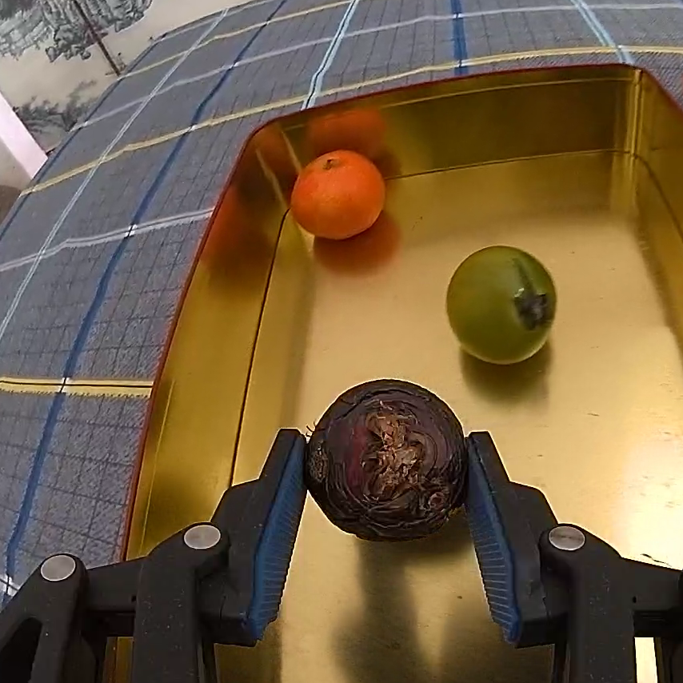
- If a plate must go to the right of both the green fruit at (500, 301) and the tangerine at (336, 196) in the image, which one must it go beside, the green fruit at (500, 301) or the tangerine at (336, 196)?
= the green fruit
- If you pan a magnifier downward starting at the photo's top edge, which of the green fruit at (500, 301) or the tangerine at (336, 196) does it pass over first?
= the tangerine
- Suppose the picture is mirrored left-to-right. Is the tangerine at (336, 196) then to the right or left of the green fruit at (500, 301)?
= right
